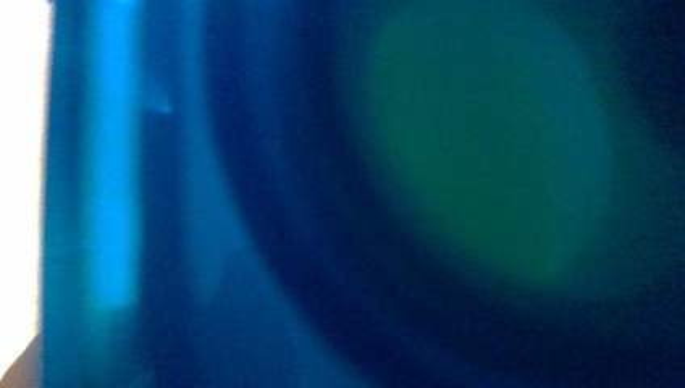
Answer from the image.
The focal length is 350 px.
Operator: please estimate depth for point <7, 177>
Robot: About 23.7 cm
Operator: What's the distance from my viewpoint to point <10, 214>?
Robot: About 23.0 cm
Operator: What distance separates point <0, 149> from the camera?
Robot: About 24.2 cm
Operator: Any idea how far point <7, 177> is from point <10, 214>?
Robot: About 2.7 cm
